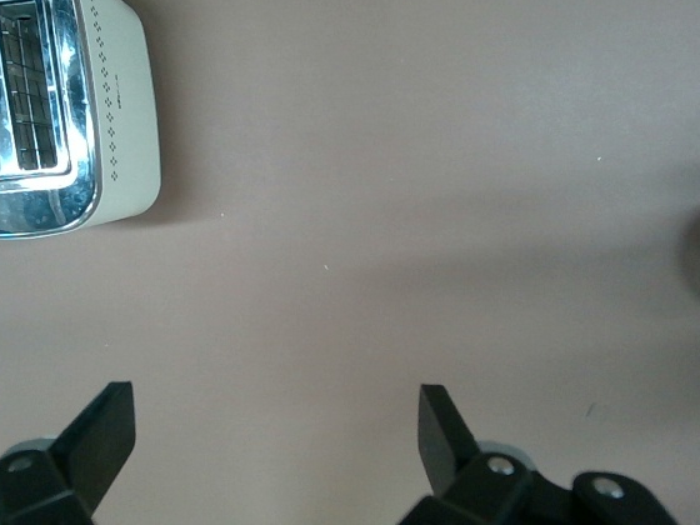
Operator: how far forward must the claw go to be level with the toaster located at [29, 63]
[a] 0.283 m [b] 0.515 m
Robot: [a] 0.283 m
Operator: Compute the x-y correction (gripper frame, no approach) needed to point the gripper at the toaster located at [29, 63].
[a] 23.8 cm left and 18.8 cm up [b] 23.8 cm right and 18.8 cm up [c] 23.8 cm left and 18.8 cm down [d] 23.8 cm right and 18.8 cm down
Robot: [a] 23.8 cm left and 18.8 cm up
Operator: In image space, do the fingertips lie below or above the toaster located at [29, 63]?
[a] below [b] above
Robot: [a] below
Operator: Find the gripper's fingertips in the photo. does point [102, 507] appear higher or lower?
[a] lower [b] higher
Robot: [a] lower
